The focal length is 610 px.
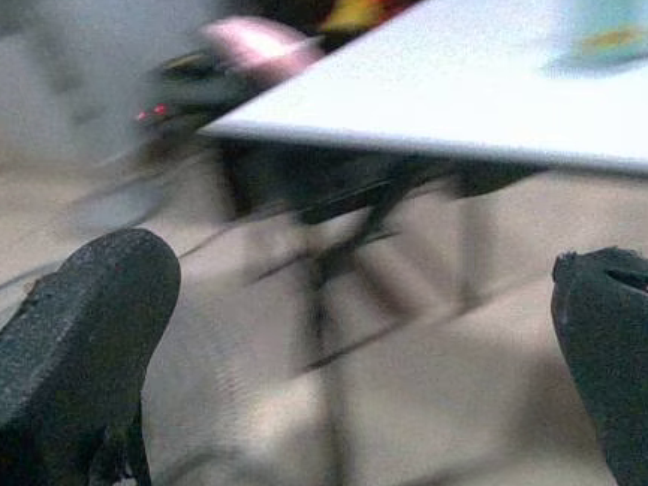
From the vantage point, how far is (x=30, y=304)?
0.236 feet

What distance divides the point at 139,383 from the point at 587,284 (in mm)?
66

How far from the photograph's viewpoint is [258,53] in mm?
980

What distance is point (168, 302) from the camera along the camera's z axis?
0.100 meters

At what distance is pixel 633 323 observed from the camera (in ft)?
0.257

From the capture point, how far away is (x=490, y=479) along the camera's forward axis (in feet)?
3.032

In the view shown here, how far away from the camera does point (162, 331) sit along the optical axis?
0.098m

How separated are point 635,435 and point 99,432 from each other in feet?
0.223

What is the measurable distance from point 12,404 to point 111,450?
0.021 metres

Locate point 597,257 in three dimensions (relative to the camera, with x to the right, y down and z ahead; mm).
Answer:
(40, 2, 90)

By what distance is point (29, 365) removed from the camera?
63 millimetres

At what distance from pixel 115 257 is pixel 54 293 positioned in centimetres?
1.0

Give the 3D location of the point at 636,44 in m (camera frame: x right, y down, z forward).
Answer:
(0.284, -0.181, 0.557)

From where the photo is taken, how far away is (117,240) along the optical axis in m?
0.086

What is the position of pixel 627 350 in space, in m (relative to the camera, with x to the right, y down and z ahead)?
(0.039, 0.014, 0.080)

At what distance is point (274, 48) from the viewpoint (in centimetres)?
99.2
